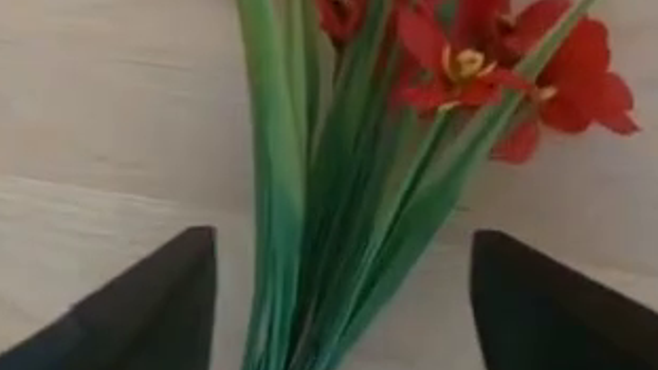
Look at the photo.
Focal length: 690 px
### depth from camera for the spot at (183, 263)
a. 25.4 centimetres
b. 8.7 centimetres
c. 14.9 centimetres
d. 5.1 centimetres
b

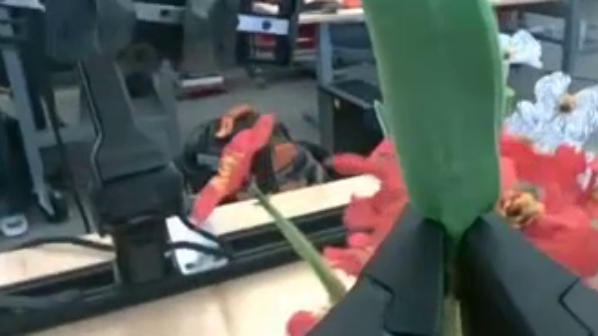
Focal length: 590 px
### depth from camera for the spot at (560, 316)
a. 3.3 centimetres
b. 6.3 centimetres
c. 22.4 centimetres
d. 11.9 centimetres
b

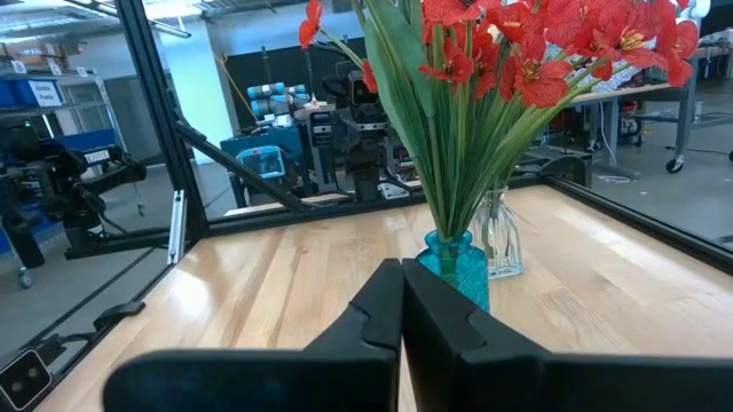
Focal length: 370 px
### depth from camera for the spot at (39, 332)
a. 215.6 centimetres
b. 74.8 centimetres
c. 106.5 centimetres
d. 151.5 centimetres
a

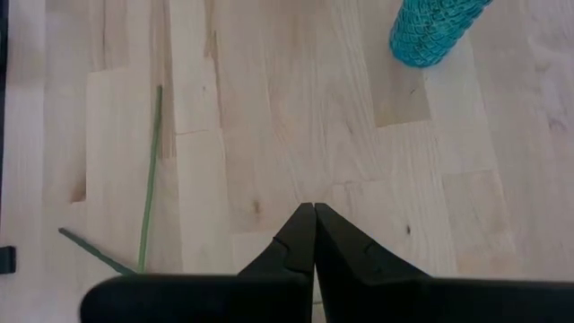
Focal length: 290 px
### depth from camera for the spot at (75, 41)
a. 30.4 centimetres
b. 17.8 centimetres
a

